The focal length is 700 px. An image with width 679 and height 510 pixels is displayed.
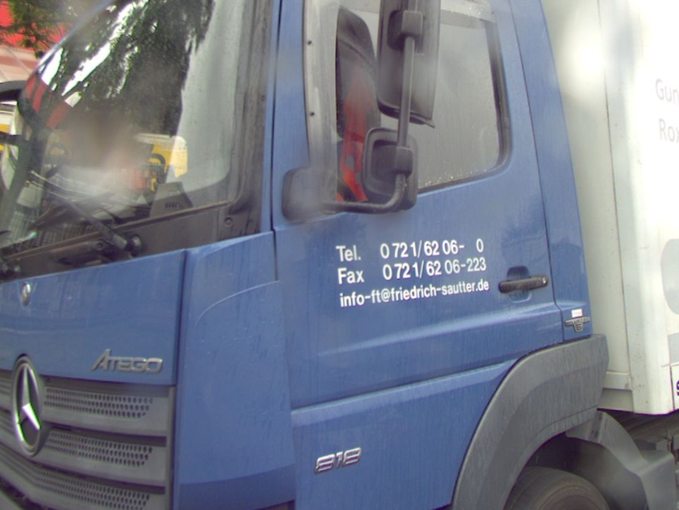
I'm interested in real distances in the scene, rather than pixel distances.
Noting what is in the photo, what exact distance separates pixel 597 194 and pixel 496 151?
57 cm

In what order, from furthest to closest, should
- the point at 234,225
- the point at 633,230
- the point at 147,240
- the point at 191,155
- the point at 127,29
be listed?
1. the point at 191,155
2. the point at 633,230
3. the point at 127,29
4. the point at 147,240
5. the point at 234,225

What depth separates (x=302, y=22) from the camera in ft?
6.53

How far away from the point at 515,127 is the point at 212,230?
1.23 meters

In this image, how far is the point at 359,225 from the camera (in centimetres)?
167

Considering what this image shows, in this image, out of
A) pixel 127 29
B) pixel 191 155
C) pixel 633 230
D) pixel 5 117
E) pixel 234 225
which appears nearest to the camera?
pixel 234 225

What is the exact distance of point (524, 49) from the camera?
8.24 feet

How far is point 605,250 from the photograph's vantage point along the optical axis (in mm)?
2736

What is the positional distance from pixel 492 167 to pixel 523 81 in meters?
0.32

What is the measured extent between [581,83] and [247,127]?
162cm

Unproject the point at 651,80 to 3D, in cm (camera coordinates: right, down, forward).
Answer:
(117, -63, 268)

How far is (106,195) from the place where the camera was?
2.29 metres

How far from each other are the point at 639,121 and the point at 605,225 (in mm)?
387

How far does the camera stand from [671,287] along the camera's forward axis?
266 centimetres

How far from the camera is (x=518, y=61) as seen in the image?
8.06ft

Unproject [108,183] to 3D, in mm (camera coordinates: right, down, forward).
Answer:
(-702, -209, 2096)

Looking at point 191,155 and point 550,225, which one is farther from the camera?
point 191,155

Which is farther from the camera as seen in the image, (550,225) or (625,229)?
(625,229)

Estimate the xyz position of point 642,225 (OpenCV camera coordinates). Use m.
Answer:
(1.11, -0.11, 2.64)

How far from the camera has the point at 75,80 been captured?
288 cm

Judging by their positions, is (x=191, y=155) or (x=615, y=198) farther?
(x=191, y=155)

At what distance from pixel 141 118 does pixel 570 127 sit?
220 cm

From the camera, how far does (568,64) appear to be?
2797mm
